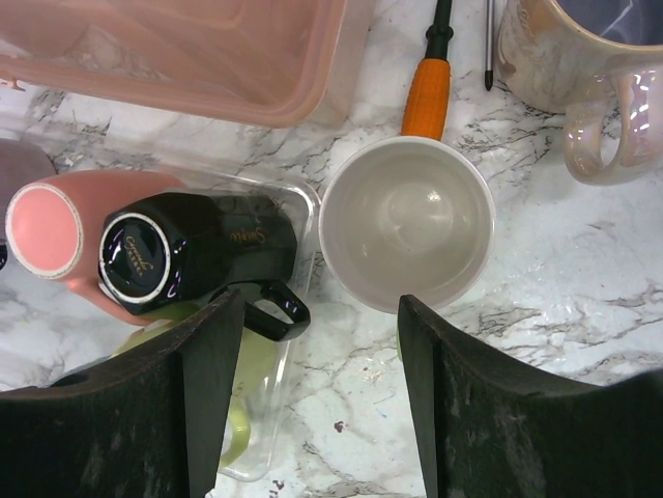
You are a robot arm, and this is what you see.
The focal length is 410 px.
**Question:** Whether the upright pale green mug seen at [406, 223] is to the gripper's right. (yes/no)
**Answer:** Yes

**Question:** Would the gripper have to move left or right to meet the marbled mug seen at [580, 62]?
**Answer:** Right

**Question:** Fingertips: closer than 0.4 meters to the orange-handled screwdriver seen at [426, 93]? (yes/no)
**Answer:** Yes

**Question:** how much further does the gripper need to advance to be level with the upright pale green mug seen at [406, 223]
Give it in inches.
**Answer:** Approximately 4.5 inches

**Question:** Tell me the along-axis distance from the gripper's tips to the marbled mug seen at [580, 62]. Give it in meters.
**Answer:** Approximately 0.089 meters

